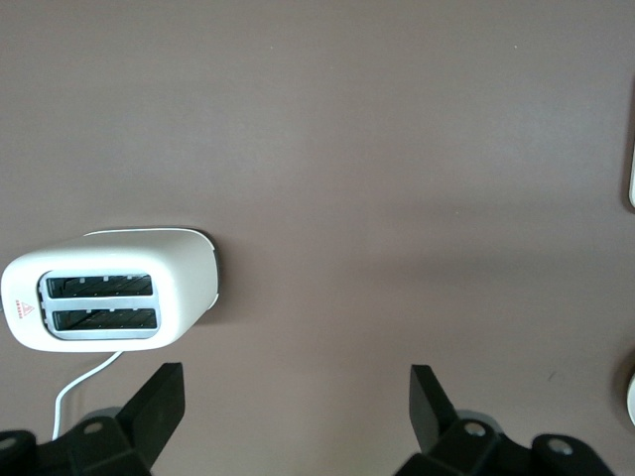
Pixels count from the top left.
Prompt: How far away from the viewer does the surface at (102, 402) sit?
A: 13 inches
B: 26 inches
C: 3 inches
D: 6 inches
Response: B

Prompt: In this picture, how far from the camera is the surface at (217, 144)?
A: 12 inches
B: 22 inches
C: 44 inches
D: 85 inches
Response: B

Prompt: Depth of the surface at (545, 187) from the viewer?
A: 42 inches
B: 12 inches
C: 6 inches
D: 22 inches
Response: D

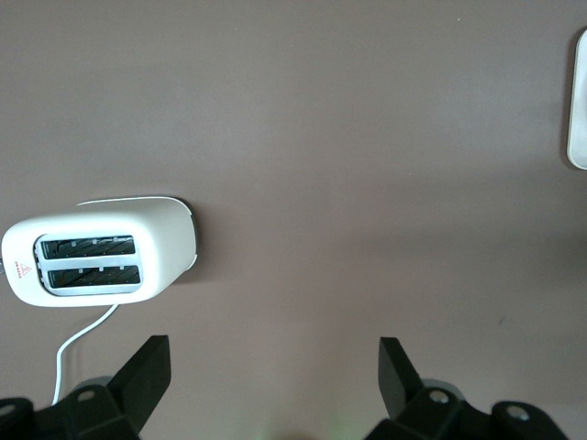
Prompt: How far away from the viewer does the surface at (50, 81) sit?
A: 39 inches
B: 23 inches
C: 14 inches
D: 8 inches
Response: B

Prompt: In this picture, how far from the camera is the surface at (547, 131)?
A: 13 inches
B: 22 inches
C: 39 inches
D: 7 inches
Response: B

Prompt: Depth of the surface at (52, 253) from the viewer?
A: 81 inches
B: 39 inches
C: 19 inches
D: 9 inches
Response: C

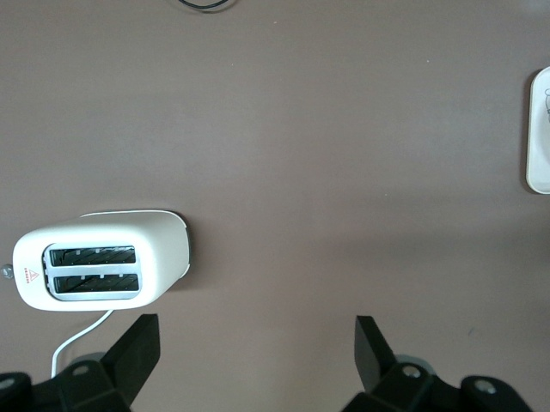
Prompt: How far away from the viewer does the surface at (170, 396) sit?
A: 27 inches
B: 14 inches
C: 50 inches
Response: A

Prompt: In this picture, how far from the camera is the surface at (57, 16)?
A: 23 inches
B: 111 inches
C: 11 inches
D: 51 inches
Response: A

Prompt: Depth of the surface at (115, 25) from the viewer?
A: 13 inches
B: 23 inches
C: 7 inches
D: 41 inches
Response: B

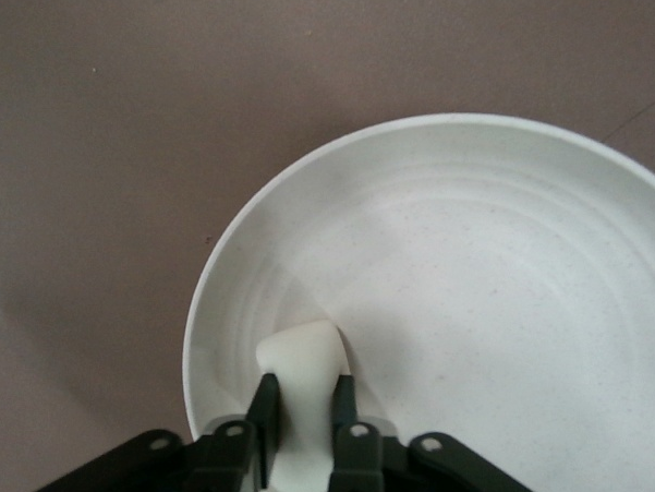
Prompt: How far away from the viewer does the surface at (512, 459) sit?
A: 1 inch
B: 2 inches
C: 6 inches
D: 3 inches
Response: C

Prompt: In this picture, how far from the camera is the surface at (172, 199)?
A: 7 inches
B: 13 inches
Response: A

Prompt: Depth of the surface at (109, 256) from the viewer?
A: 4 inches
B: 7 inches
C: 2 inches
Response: B

